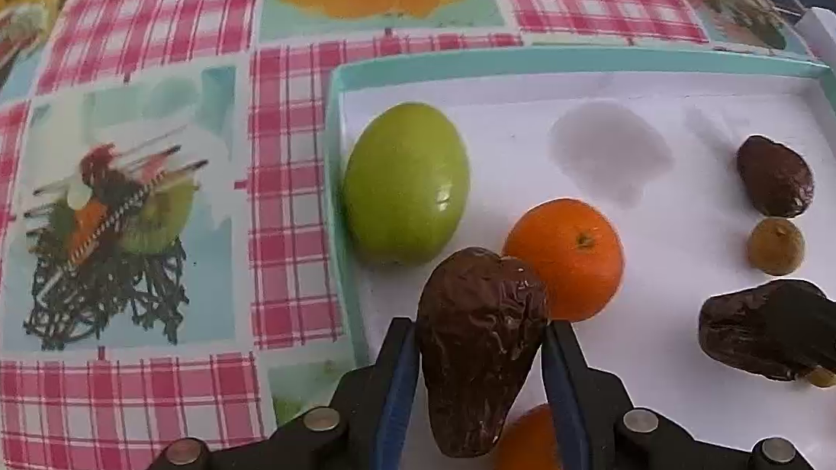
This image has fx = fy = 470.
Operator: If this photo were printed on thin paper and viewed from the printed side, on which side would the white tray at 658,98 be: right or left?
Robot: right
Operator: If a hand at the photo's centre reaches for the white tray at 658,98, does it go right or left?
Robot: right
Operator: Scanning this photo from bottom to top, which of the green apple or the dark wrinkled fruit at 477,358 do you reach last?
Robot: the green apple
